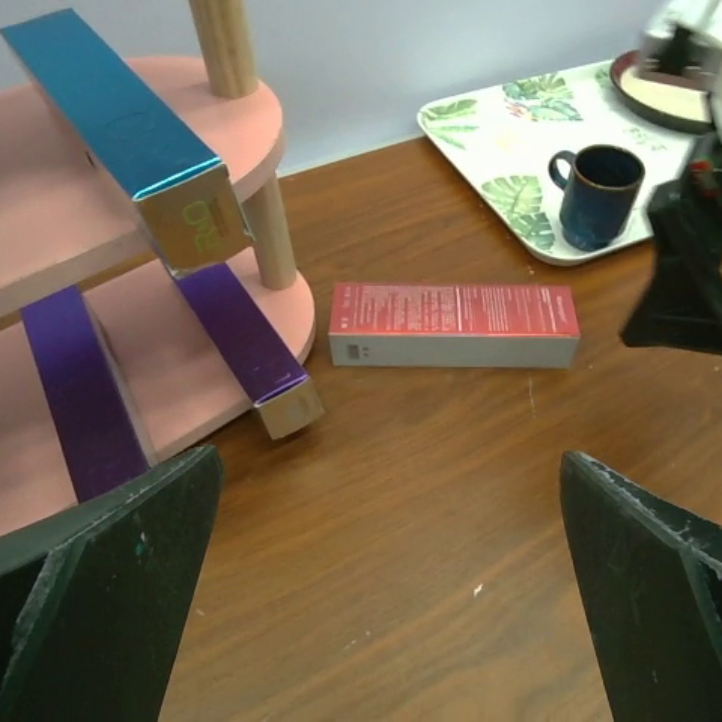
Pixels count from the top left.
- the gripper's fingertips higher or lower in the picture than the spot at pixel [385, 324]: Lower.
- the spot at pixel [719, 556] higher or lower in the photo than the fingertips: Lower.
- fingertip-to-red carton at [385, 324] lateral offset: Left 17 millimetres.
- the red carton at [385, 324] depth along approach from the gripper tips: 247 millimetres.
